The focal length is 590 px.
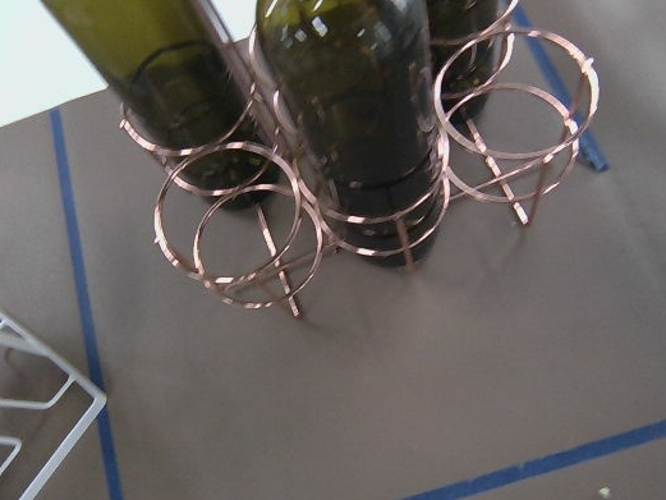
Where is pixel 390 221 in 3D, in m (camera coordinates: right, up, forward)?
(0.035, 0.017, 0.365)

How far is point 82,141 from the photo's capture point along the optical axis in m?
0.518

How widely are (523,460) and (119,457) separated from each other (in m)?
0.277

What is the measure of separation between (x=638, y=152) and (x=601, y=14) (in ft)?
0.412

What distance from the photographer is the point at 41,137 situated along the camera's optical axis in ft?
1.729

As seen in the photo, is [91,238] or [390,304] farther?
[91,238]

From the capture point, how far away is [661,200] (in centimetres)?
42.0

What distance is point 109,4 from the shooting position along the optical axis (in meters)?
0.301

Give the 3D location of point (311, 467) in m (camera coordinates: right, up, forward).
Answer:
(-0.015, -0.146, 0.396)

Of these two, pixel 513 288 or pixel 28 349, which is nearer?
pixel 513 288

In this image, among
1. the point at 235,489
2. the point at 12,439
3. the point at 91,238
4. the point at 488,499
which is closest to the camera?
the point at 488,499

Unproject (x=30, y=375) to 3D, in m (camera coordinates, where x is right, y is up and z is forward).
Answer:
(-0.231, -0.095, 0.450)

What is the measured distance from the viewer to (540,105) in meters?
0.461

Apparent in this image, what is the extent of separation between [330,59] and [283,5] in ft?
0.092

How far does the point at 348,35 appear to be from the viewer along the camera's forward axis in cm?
24.7

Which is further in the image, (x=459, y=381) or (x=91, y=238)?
(x=91, y=238)

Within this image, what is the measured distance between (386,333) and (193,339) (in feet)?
0.470

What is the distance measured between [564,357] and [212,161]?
0.270 meters

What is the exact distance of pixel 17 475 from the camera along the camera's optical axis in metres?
0.425

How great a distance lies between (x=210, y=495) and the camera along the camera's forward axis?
0.400 metres

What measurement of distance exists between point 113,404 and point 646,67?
1.556ft

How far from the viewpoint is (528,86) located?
0.465 meters

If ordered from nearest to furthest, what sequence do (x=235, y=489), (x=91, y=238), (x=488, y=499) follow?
(x=488, y=499) < (x=235, y=489) < (x=91, y=238)
